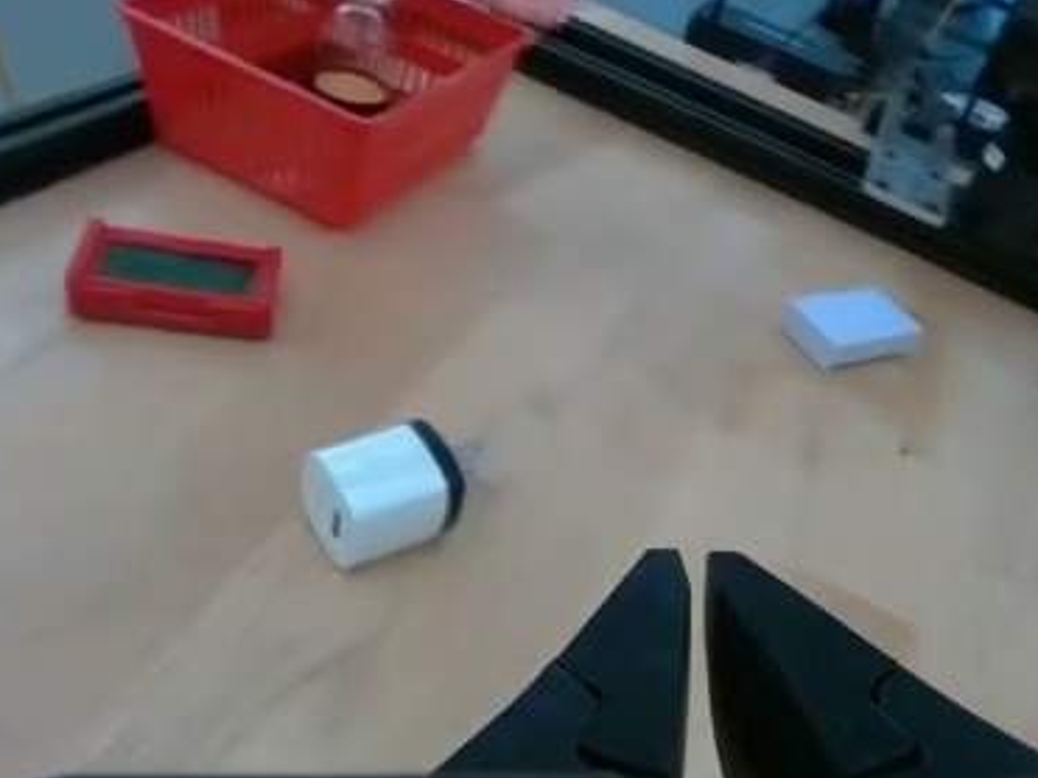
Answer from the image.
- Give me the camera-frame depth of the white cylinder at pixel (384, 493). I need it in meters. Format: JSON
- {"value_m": 0.236}
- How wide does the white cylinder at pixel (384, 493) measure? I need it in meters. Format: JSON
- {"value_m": 0.043}
